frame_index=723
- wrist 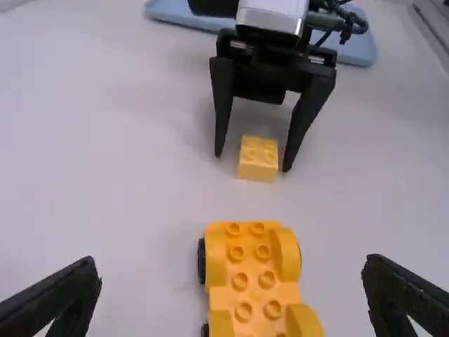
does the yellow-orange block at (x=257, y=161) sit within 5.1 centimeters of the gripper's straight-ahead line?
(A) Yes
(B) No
(A)
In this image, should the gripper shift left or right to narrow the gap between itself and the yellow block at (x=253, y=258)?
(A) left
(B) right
(B)
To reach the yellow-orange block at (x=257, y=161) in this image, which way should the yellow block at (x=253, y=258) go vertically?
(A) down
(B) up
(B)
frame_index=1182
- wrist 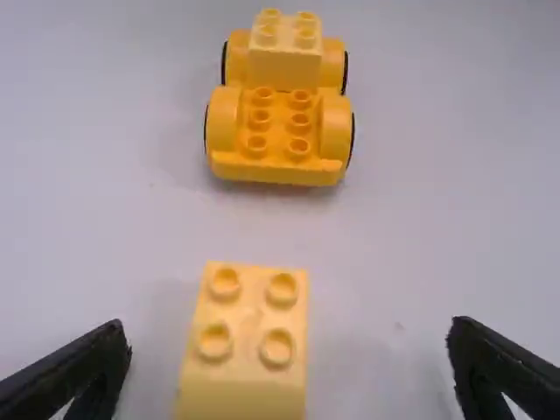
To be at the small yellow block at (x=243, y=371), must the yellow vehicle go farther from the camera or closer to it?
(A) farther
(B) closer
(B)
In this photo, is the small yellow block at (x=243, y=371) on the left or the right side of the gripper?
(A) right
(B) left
(B)
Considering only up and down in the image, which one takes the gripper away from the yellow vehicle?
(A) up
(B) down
(B)
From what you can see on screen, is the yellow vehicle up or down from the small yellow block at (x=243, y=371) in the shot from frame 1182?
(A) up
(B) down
(A)
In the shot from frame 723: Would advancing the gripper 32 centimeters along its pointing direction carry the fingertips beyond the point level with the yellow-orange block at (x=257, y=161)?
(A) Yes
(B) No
(A)
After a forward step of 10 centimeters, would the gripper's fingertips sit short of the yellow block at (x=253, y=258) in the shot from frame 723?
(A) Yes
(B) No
(B)
